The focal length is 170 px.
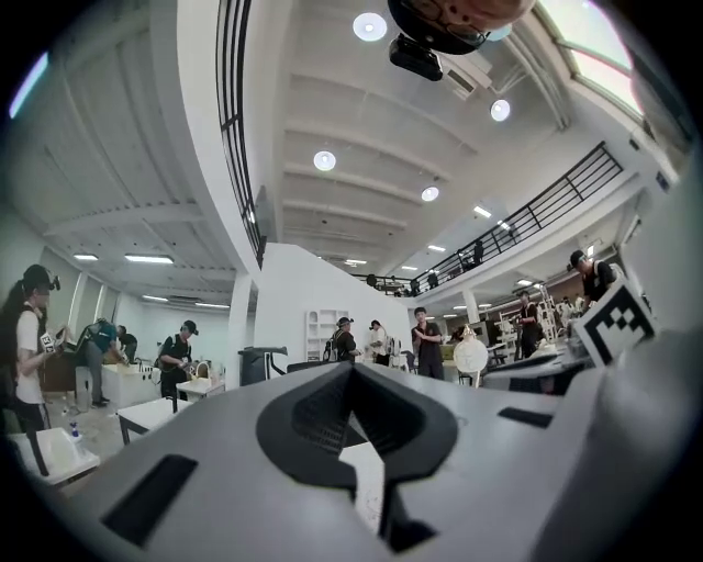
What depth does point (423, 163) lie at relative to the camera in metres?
4.645

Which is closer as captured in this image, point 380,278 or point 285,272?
point 285,272

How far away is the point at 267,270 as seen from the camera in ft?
12.851

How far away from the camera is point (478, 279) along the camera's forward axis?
14.749ft

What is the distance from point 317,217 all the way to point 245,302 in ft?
17.361

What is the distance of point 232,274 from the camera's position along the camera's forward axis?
318.3 centimetres

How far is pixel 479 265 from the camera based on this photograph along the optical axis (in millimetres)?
4711

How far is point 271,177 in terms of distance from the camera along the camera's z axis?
366.1 cm

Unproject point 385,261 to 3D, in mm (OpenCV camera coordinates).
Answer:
(2181, -1132, 10120)

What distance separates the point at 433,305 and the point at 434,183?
5170mm

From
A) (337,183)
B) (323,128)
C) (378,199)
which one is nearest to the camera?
(323,128)

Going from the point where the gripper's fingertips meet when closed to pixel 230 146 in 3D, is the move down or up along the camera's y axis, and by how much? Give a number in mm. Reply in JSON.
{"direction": "up", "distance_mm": 1796}

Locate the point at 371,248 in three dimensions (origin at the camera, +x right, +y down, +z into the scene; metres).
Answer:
(1.271, -1.821, 9.447)

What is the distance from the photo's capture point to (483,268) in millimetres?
4199

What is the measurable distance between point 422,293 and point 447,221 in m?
3.166

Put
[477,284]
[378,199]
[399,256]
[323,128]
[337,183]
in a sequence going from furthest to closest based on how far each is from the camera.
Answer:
1. [399,256]
2. [378,199]
3. [337,183]
4. [477,284]
5. [323,128]

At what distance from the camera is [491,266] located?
3.971m

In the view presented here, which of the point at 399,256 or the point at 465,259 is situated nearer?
the point at 465,259

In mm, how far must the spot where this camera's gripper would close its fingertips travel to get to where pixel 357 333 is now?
4110

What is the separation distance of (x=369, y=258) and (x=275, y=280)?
24.269 ft

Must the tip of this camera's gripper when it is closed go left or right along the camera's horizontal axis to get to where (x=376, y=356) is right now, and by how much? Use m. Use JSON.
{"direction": "right", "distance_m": 0.570}

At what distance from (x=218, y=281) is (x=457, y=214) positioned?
319.11 inches

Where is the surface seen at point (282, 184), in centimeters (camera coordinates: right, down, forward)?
(-239.4, -340.8, 522.7)

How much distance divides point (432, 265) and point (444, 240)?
8.895 feet

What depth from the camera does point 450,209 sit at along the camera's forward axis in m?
5.569

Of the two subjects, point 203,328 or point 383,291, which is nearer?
point 203,328

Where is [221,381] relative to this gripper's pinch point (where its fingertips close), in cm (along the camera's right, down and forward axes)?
(-213.9, 163.6, 197.5)
